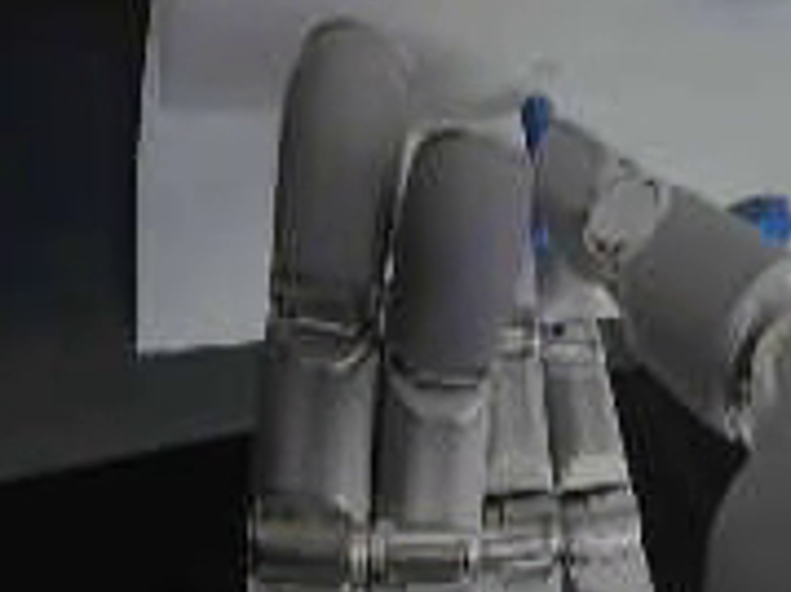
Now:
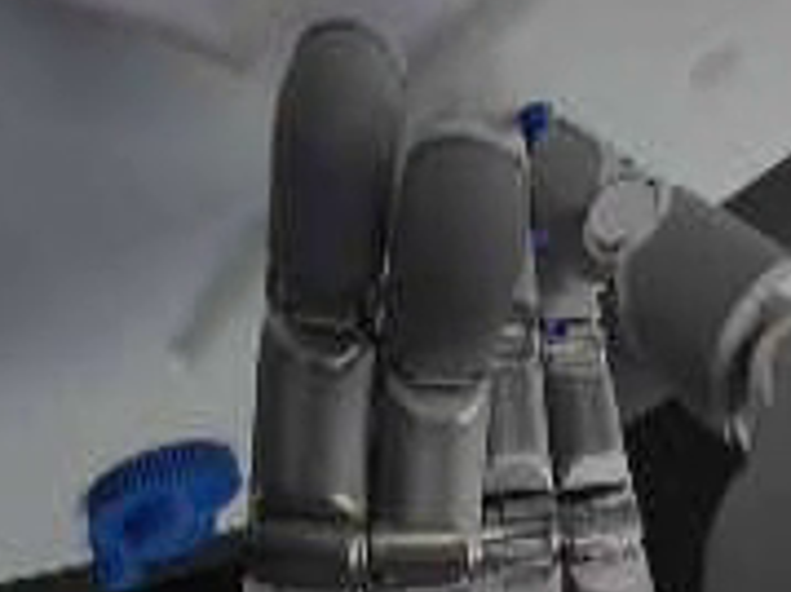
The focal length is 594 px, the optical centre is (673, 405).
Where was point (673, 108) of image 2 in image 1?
out of view
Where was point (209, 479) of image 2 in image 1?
[787, 229]
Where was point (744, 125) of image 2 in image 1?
out of view
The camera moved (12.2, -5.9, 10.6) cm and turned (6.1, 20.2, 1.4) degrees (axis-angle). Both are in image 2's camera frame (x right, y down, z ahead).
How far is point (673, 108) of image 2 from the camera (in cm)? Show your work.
Same point in image 1: out of view, so can't triangulate
Depth ≈ 16.3 cm
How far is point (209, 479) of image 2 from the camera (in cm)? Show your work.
Same point in image 1: (787, 229)
Lens distortion: too large to triangulate
Depth ≈ 17.5 cm
